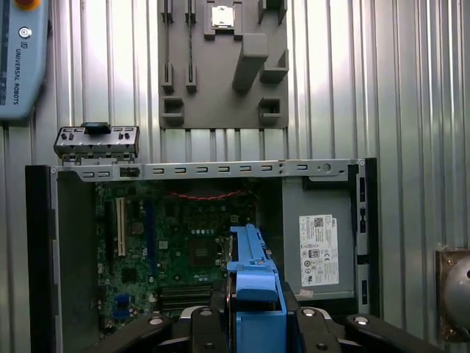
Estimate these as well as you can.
distance from the motherboard at (164, 239) to the white sticker at (319, 229)	9.4 in.
the white sticker at (319, 229) actual length	3.0 in.
grip width for the white sticker at (319, 229)	1.6 in.
